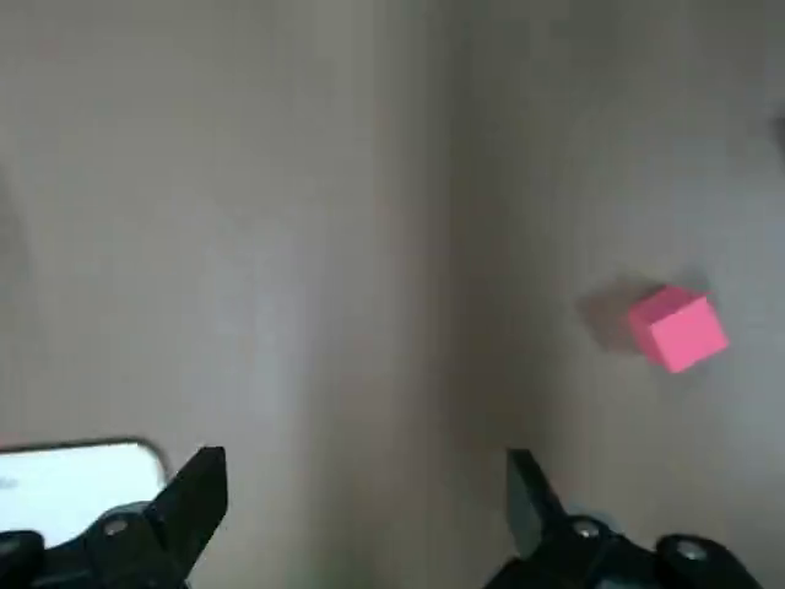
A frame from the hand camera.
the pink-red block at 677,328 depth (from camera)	0.463 metres
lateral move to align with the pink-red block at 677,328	0.280 metres right
